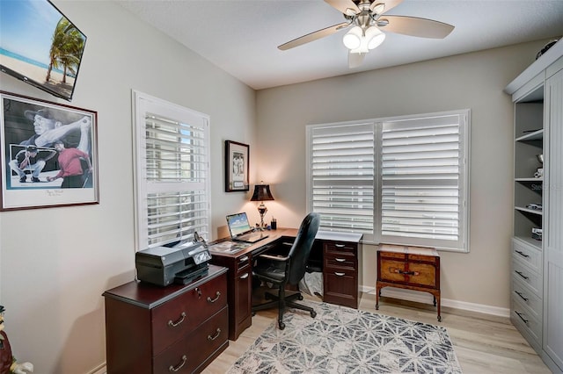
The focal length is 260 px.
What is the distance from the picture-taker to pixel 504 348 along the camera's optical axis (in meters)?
2.20

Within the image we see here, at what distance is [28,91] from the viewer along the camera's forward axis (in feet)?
4.98

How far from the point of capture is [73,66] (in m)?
1.60

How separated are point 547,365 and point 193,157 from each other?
3518 mm

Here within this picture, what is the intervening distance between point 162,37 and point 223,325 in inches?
104

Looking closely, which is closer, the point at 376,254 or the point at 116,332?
the point at 116,332

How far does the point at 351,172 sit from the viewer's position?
11.2 feet

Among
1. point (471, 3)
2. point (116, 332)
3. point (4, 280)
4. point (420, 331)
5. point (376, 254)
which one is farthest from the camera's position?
point (376, 254)

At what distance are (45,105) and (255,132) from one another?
2607 mm

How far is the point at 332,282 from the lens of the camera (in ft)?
9.91

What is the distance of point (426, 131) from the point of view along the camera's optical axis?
300 cm

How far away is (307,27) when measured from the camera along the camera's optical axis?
2312 mm

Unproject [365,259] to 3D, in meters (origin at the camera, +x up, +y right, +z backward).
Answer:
(-0.94, 1.08, -3.32)

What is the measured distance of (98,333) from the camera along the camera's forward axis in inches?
74.1

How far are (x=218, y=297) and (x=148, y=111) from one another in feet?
5.62

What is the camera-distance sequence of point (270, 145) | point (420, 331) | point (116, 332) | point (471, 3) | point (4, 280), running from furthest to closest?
1. point (270, 145)
2. point (420, 331)
3. point (471, 3)
4. point (116, 332)
5. point (4, 280)

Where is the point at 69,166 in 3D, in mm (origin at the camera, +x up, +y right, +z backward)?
(136, -1401, -1698)

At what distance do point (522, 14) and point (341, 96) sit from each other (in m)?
1.78

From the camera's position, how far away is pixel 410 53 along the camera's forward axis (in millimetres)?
2799

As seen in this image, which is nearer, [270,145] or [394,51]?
[394,51]

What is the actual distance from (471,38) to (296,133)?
2144mm

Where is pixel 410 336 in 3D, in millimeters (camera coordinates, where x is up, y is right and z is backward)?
(-1385, 1190, -2377)

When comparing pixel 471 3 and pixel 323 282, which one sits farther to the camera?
pixel 323 282
